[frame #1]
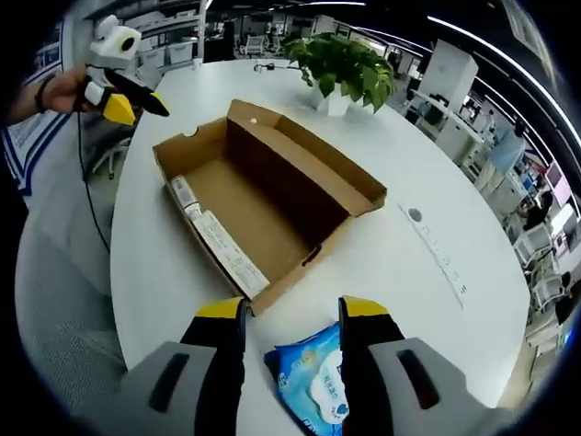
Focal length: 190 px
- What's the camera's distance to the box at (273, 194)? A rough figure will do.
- around 33 centimetres
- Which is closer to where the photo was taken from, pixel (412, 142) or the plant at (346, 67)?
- the plant at (346, 67)
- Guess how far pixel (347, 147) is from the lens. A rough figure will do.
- around 48 centimetres
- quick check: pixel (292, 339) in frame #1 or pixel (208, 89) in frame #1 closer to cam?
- pixel (292, 339) in frame #1
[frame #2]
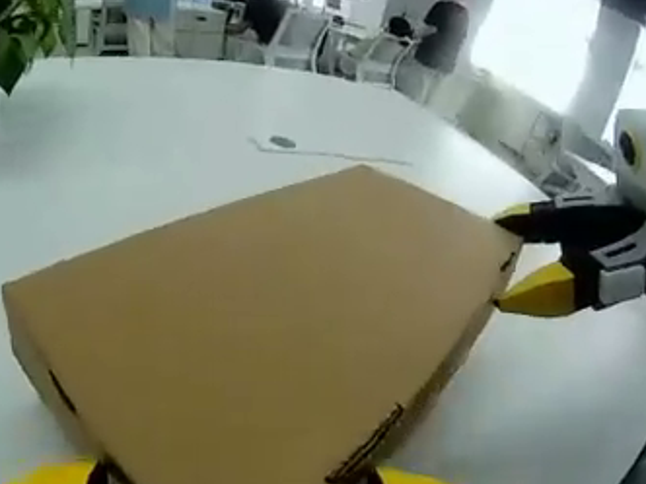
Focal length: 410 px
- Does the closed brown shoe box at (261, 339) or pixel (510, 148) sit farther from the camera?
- pixel (510, 148)
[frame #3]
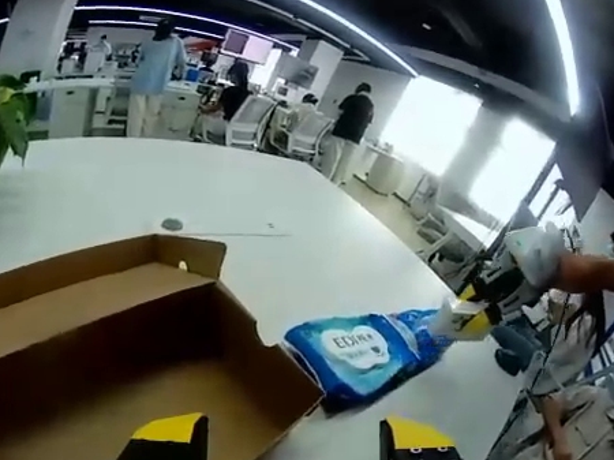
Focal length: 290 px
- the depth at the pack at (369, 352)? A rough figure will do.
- around 34 centimetres
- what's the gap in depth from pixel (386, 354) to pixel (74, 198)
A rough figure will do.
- around 7 centimetres
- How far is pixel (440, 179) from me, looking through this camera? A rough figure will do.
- around 398 centimetres
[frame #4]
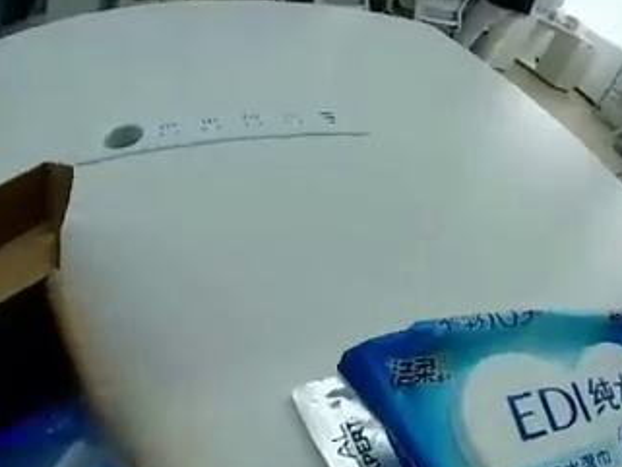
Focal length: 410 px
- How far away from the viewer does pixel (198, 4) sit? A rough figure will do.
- around 70 centimetres
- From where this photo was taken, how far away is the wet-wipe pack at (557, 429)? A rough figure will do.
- around 10 centimetres
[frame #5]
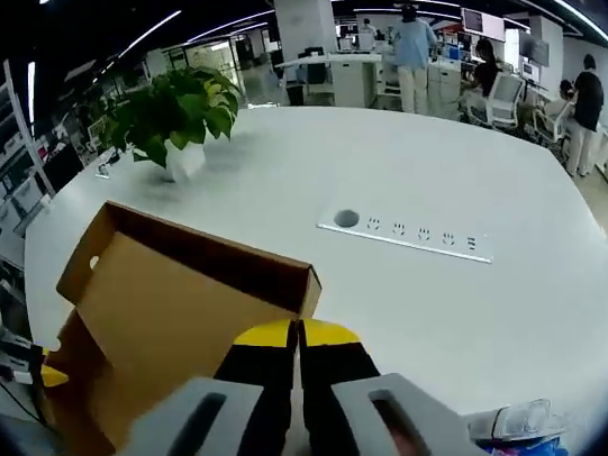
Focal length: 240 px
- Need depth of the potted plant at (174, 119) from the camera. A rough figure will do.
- around 43 centimetres
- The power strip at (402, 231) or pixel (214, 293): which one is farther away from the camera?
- the power strip at (402, 231)
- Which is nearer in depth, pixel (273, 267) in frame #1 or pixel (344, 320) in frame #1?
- pixel (344, 320) in frame #1
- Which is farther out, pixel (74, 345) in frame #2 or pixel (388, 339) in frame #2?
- pixel (388, 339) in frame #2
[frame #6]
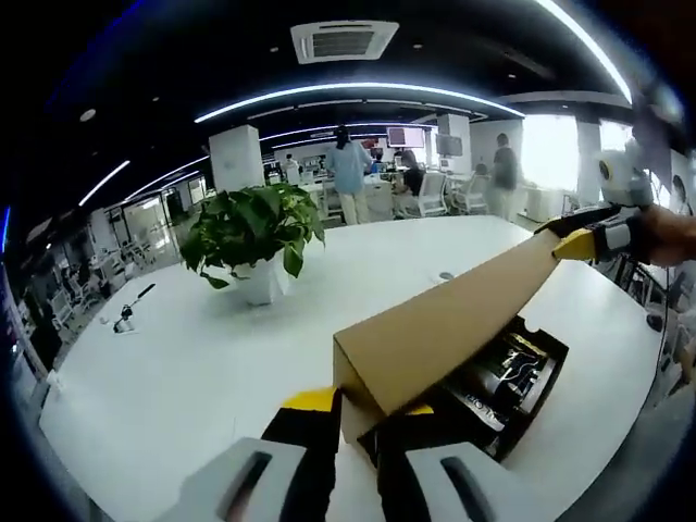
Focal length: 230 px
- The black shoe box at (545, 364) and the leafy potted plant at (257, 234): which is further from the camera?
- the leafy potted plant
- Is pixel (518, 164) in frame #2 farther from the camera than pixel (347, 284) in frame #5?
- yes
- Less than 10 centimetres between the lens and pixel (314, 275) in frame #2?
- no
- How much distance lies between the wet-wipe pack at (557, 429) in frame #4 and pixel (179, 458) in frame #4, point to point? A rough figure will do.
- around 17 centimetres
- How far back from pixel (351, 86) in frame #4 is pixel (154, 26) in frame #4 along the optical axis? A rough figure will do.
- around 8 centimetres
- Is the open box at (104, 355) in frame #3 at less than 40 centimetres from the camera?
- yes
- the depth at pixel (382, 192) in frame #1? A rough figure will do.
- around 32 centimetres
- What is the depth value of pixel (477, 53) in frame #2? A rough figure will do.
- around 450 centimetres
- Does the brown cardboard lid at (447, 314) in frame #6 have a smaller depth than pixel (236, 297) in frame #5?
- yes
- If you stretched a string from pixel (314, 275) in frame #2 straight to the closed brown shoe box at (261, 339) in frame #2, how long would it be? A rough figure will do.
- around 5 centimetres
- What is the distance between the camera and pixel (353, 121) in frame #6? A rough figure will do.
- around 503 centimetres
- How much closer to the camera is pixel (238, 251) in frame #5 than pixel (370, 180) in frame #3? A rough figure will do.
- 411 centimetres
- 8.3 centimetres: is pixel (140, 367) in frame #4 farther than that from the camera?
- yes
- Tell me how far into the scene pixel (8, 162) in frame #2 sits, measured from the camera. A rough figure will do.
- around 38 centimetres
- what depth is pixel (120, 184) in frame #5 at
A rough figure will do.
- around 65 centimetres
